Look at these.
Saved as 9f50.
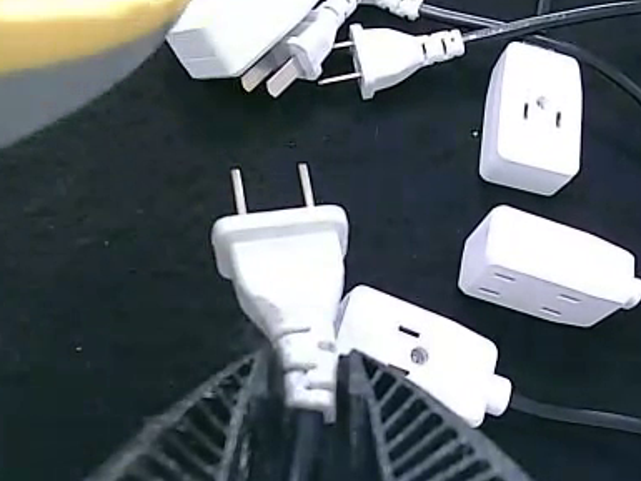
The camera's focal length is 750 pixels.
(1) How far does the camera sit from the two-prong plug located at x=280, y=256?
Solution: The two-prong plug located at x=280, y=256 sits about 13 cm away.
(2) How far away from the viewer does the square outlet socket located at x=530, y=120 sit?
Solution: The square outlet socket located at x=530, y=120 sits about 25 cm away.
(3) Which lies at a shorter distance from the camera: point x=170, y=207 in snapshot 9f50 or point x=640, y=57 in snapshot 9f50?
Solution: That would be point x=170, y=207 in snapshot 9f50.
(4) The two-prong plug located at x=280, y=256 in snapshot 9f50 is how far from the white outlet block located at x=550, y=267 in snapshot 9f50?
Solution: Around 12 cm, point to point.
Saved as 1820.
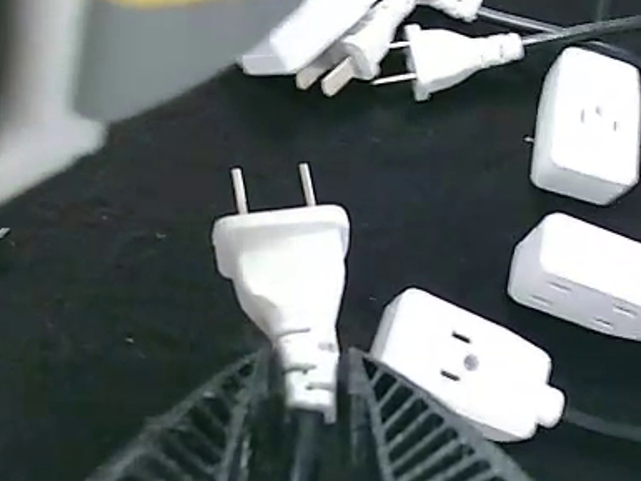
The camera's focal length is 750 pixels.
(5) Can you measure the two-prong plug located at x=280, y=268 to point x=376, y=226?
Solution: I'd say 11 cm.
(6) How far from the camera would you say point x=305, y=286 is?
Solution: Around 13 cm.
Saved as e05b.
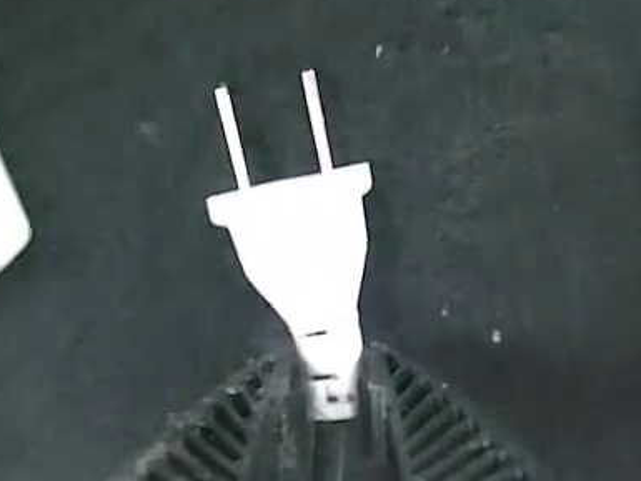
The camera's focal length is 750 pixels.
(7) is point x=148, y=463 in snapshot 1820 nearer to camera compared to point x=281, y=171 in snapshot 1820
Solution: Yep
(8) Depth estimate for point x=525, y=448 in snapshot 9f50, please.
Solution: Point x=525, y=448 in snapshot 9f50 sits about 23 cm away.
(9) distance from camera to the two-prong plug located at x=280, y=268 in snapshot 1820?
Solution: Approximately 13 cm.
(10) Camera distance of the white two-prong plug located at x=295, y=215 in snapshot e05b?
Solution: It's roughly 12 cm from the lens.
